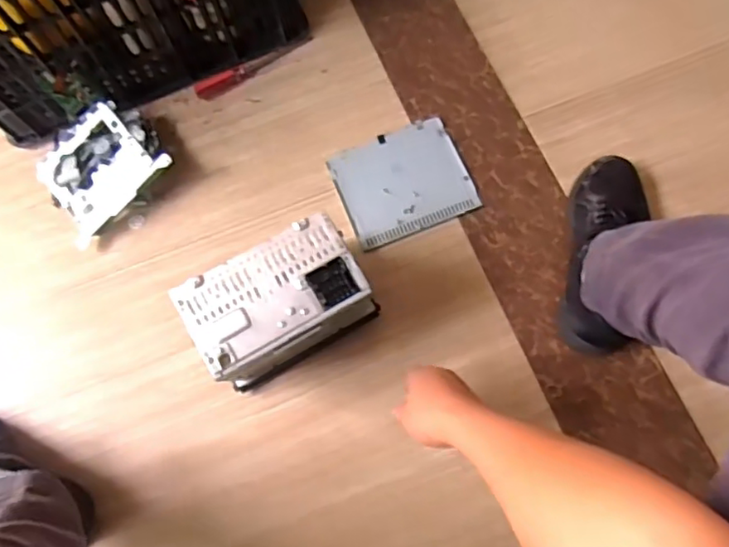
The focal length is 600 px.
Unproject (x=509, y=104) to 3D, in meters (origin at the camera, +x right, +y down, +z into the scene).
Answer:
(0.217, -0.254, 0.891)

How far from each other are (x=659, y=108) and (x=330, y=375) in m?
0.60

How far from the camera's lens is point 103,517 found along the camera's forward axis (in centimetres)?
72.1

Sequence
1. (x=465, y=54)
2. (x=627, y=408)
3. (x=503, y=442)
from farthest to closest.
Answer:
(x=465, y=54) > (x=627, y=408) > (x=503, y=442)

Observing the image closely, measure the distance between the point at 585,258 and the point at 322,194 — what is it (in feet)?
1.22

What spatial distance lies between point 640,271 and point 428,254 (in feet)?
0.98

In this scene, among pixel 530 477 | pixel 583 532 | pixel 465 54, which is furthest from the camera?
pixel 465 54

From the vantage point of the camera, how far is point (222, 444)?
752mm

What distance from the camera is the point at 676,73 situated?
2.828ft

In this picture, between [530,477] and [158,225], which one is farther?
[158,225]

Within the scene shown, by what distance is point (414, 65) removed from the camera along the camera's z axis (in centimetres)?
92.0

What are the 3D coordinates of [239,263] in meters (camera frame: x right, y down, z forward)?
(-0.129, -0.010, 0.619)

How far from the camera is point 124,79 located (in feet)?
2.96

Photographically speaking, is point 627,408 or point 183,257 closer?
point 627,408

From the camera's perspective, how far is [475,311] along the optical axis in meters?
0.78

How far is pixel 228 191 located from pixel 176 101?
186 millimetres

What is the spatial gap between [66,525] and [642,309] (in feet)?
2.03

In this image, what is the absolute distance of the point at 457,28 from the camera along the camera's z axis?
3.083ft

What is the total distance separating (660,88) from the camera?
866 millimetres

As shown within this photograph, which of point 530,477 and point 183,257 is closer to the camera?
point 530,477

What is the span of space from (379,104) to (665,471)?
620 millimetres

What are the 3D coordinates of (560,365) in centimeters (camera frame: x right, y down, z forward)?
(24.6, 11.6, 75.7)

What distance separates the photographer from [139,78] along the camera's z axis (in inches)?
36.10
